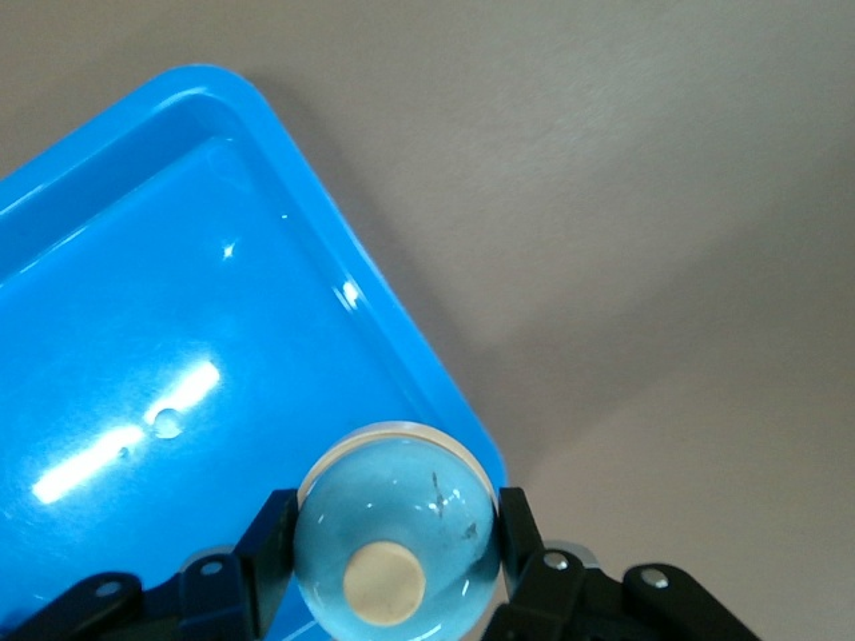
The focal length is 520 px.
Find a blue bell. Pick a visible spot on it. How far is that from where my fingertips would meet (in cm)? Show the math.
Where the fingertips would meet: pixel (396, 510), depth ≈ 16.4 cm
Blue bell: pixel (394, 533), depth ≈ 13.3 cm
Ahead = object depth - fingertip depth = 13.3 - 16.4 = -3.1 cm
Right of the fingertips ≈ 0.2 cm
Down from the fingertips ≈ -0.5 cm
Distance = √(ahead² + right² + down²) = √((-3.1)² + 0.2² + (-0.5)²) = 3.1 cm
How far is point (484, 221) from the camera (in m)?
0.273
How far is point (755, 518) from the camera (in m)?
0.282
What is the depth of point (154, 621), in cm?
10.2
